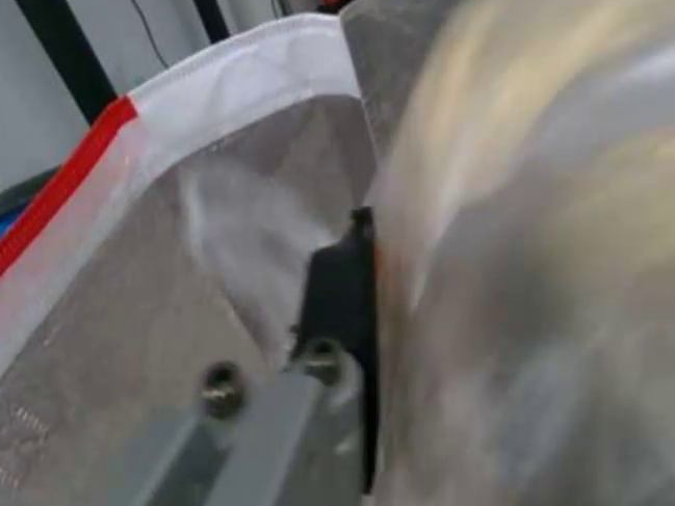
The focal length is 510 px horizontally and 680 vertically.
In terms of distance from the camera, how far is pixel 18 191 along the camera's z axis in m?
0.70

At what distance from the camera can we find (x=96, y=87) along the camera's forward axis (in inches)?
31.09

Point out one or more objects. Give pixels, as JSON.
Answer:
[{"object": "knotted bag", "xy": [624, 268]}]

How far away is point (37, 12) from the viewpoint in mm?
707

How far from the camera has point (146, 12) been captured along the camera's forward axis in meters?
1.14

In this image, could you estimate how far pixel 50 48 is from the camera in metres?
0.74
